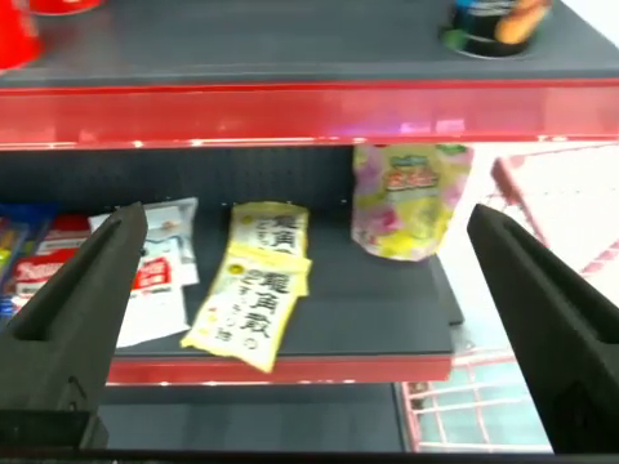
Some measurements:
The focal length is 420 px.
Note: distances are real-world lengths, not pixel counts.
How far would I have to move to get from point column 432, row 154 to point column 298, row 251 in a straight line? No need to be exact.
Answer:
Just about 25cm.
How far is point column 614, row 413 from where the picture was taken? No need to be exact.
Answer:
It's 8cm away.
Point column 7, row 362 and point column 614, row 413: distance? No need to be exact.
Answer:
Around 10cm, point to point.
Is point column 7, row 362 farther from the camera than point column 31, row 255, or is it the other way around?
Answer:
Point column 31, row 255 is the more distant one.
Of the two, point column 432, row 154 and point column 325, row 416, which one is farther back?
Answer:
It would be point column 325, row 416.
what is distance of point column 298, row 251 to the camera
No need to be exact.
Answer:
That's 68cm.
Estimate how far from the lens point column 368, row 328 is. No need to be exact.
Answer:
It's about 62cm away.
